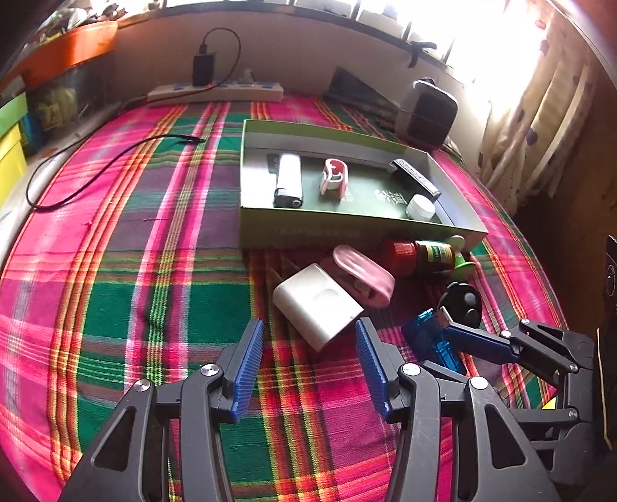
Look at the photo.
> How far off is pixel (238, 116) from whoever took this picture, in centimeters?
28.4 centimeters
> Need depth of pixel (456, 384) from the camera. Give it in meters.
0.068 meters
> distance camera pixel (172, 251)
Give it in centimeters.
14.1 centimeters
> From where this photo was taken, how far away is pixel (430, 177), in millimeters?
272 millimeters
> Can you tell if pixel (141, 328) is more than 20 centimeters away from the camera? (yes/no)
no
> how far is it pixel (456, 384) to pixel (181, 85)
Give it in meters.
0.538 meters
